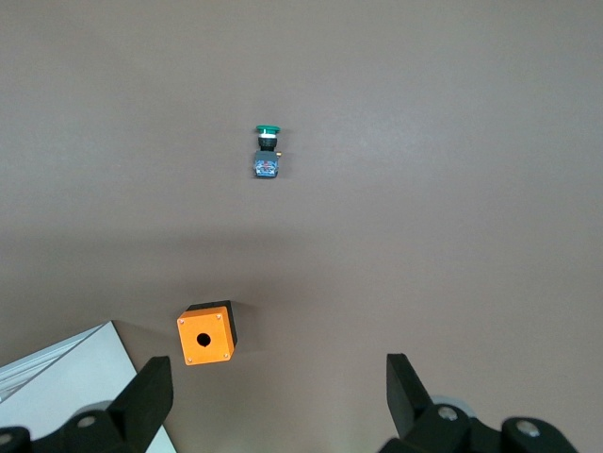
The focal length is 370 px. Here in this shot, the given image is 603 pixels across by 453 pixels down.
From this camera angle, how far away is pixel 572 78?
56.0cm

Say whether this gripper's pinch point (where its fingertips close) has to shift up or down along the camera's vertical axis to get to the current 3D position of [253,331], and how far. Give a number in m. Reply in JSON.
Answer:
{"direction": "down", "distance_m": 0.118}

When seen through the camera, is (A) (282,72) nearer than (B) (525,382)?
Yes

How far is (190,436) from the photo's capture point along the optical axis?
0.66 m

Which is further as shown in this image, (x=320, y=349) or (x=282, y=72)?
(x=320, y=349)

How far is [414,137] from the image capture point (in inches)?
22.71

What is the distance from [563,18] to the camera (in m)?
0.55

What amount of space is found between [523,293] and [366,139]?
36.8 centimetres

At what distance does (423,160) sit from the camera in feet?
1.91

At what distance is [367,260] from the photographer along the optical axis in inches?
23.82

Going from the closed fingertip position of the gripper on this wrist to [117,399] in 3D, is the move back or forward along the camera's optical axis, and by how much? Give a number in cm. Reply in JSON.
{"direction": "back", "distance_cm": 4.5}

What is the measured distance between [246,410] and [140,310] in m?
0.26

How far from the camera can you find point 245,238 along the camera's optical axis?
0.60m

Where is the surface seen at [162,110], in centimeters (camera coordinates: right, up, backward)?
(-22.5, 18.7, -57.8)

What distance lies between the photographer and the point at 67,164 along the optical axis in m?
0.59

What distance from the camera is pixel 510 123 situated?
0.57m

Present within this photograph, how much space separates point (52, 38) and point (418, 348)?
78.0 cm

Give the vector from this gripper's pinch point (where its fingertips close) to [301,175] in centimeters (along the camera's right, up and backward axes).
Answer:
(0.8, 14.5, -42.4)

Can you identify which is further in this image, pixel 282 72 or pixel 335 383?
pixel 335 383

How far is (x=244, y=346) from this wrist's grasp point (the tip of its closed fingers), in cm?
49.6

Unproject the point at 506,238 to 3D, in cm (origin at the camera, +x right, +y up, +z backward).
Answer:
(33.3, -1.7, -59.6)

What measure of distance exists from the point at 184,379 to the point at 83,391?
0.560 feet

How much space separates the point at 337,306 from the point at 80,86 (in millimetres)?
548

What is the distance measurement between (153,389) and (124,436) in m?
0.02

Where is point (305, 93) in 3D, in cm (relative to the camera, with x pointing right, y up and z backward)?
(0.3, 21.0, -57.1)
